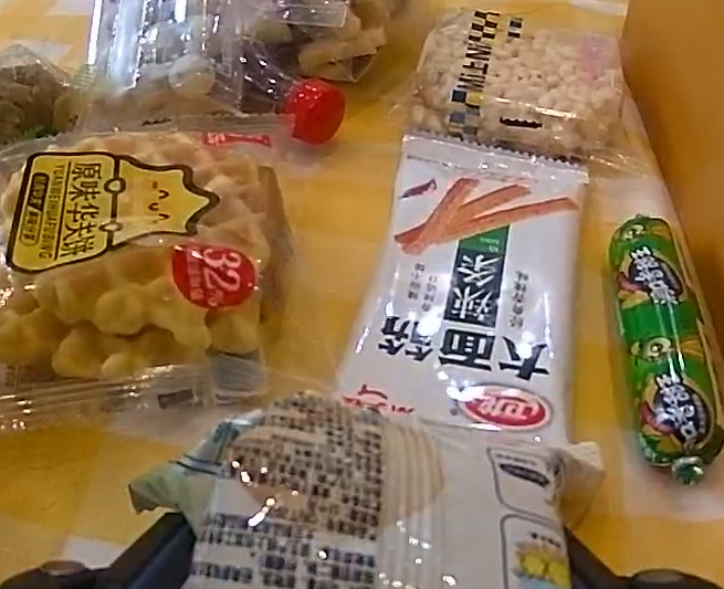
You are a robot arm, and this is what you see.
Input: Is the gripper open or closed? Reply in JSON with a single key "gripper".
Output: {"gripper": "open"}
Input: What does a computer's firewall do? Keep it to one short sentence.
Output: It filters network traffic to block unwanted connections.
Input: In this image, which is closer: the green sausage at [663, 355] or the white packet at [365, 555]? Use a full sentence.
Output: Checking the green sausage at [663, 355] against the white packet at [365, 555], the one with less depth is the white packet.
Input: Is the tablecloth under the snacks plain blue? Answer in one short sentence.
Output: No, it is yellow and white.
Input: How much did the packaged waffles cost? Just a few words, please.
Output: Can't tell from the photo.
